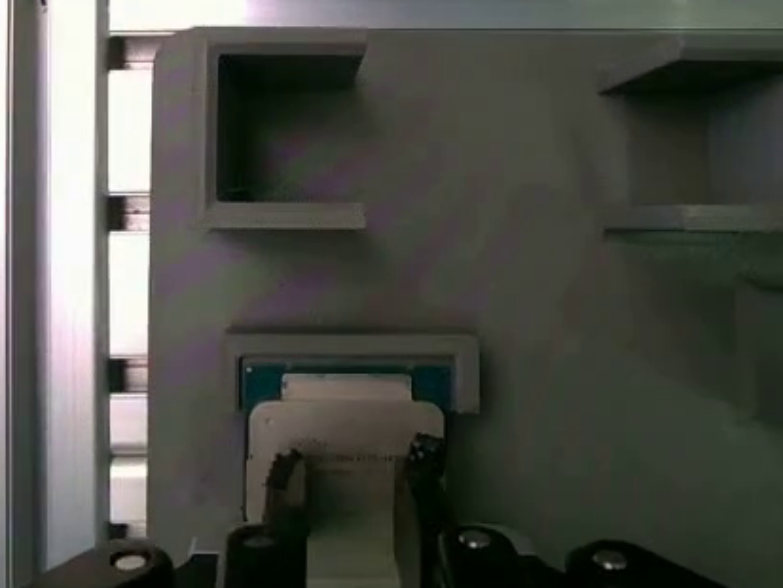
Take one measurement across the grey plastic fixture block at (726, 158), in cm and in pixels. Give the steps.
Physical size ≈ 3.7 cm
Endpoints: (726, 36), (726, 230)
Size in the image = 230 - 36 = 194 px
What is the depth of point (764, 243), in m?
0.182
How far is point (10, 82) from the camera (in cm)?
18.6
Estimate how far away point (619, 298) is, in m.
0.180
